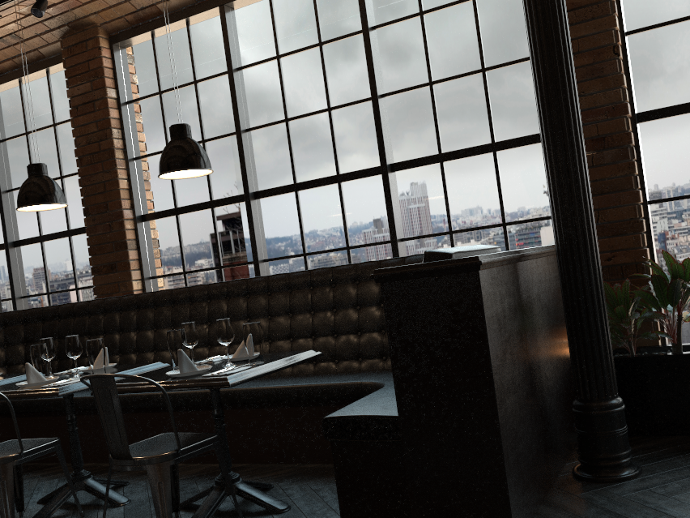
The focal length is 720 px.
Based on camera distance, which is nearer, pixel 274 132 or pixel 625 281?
pixel 625 281

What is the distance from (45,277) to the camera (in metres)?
7.04

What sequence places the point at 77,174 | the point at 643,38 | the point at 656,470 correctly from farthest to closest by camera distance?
the point at 77,174, the point at 643,38, the point at 656,470

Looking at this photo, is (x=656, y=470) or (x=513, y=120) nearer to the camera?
(x=656, y=470)

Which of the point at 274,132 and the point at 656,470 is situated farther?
the point at 274,132

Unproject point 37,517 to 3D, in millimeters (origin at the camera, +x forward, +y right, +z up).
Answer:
(4006, -1721, -1447)

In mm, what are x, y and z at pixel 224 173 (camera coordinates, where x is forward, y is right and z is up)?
(6021, -1004, 710)

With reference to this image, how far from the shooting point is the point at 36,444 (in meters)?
3.87

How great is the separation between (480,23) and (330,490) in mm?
3242

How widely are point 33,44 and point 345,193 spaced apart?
3410 mm

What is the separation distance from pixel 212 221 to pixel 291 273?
50.4 inches

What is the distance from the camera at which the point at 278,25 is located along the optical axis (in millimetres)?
5714

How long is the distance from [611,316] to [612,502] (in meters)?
1.27

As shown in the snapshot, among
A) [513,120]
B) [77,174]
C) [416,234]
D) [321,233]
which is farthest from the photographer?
[77,174]

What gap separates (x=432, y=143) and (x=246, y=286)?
1.71m

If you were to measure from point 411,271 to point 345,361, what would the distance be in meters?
2.01

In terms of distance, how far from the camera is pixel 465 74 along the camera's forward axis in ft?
16.5

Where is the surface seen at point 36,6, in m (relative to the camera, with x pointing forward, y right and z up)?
(5.14, -2.19, 1.79)

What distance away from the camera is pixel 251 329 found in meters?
3.62

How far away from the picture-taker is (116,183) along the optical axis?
6.30 metres

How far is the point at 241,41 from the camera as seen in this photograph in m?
5.88

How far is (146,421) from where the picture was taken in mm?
5057

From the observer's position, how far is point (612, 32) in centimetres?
440
